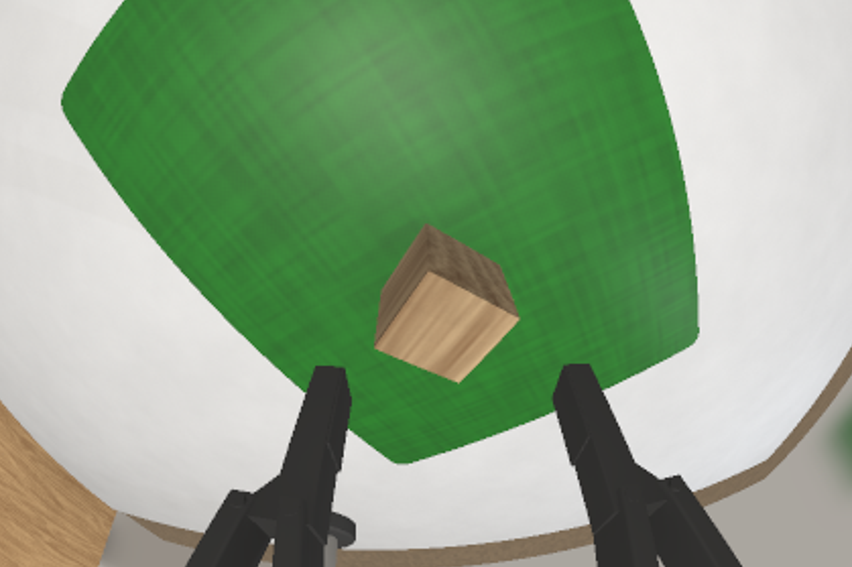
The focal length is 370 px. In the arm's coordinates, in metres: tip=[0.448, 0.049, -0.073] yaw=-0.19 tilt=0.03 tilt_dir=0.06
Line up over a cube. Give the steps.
Cube: pixel (444, 307)
Spot straight below the gripper: (450, 345)
Gap right in the image ≈ -0.004 m
Gap up in the image ≈ 0.019 m
Image right, in the arm's axes = (cos(yaw), sin(yaw)) = (cos(-0.19), sin(-0.19)) = (0.982, -0.189)
Image up, in the arm's axes = (-sin(yaw), cos(yaw)) = (0.189, 0.982)
Move = gap right × image right + gap up × image up = -0.004 × (0.982, -0.189) + 0.019 × (0.189, 0.982) = (0.000, 0.019) m
Goal = tip + move = (0.448, 0.049) + (0.000, 0.019) = (0.448, 0.068) m
Length of the move = √(0.000² + 0.019²) = 0.019 m
Lined up before moving (within 0.02 m)? 0.019 < 0.02, so yes
